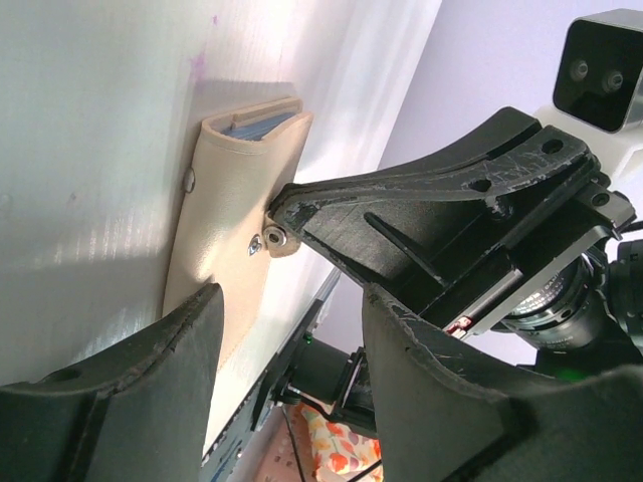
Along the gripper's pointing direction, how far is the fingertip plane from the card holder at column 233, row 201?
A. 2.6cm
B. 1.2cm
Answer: B
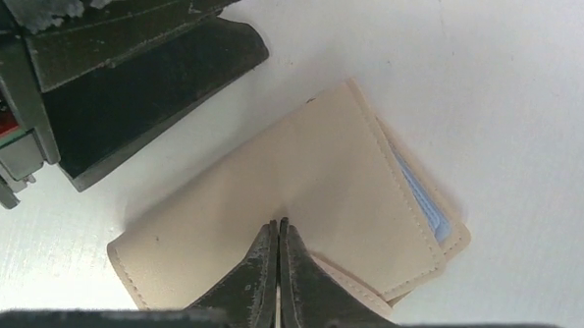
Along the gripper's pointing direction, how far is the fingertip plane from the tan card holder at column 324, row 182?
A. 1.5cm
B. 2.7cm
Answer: A
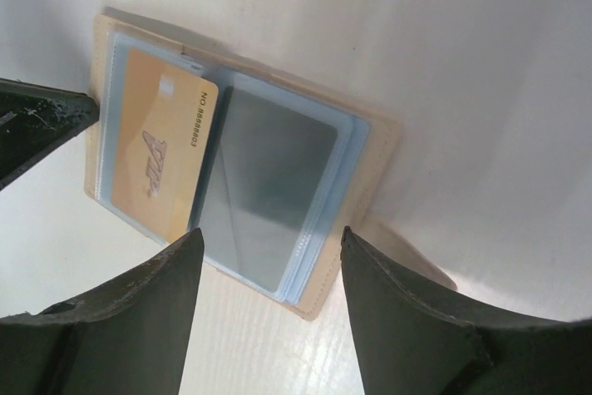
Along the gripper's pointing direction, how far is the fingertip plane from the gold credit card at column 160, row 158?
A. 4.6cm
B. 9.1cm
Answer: A
